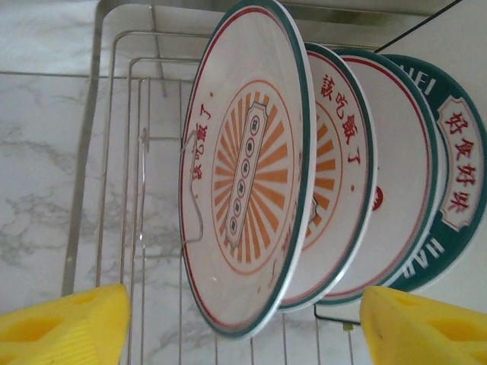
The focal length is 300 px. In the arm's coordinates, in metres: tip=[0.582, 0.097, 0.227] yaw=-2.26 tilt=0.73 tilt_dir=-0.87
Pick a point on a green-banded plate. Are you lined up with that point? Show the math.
Green-banded plate: at (457, 175)
Going straight down, the gripper lands at: (219, 285)
Offset right in the image ≈ 0.133 m
Offset up in the image ≈ 0.063 m
Image right, in the arm's axes = (cos(yaw), sin(yaw)) = (cos(-2.26), sin(-2.26)) = (-0.636, -0.772)
Image up, in the arm's axes = (-sin(yaw), cos(yaw)) = (0.772, -0.636)
Move = offset right * image right + offset up * image up = 0.133 * (-0.636, -0.772) + 0.063 * (0.772, -0.636) = (-0.036, -0.143) m
Target = tip + move = (0.582, 0.097) + (-0.036, -0.143) = (0.546, -0.046) m
Distance to move = sqrt((-0.036)^2 + (-0.143)^2) = 0.147 m
Lined up (within 0.02 m)? 0.147 >= 0.02, so no
